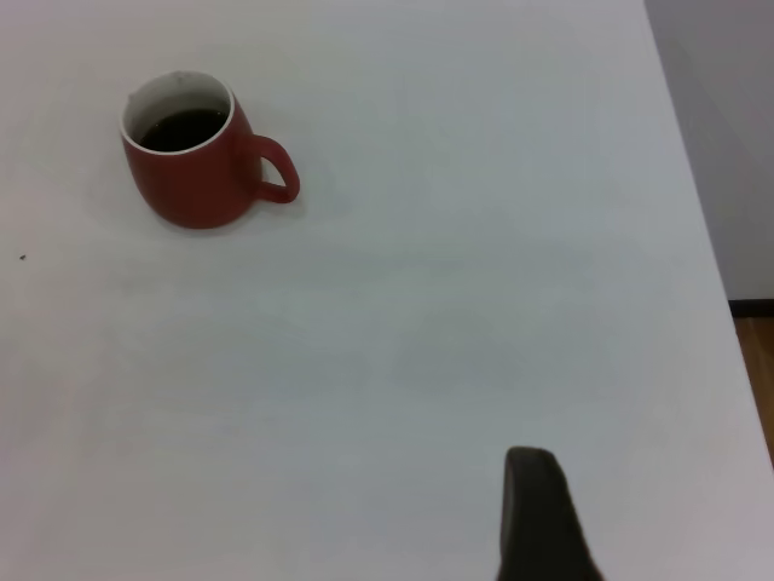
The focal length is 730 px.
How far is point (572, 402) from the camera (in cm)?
50.4
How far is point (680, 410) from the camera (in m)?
0.502
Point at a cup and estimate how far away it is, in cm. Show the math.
Location: (206, 184)
Endpoints: (180, 72), (230, 221)
Apparent size = √((230 - 180)² + (221 - 72)²) = 157 px
Actual size ≈ 11.6 cm
Depth = focal length · actual size / apparent size = 730 · 11.6 / 157 = 53.9 cm
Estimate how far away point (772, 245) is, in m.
1.207
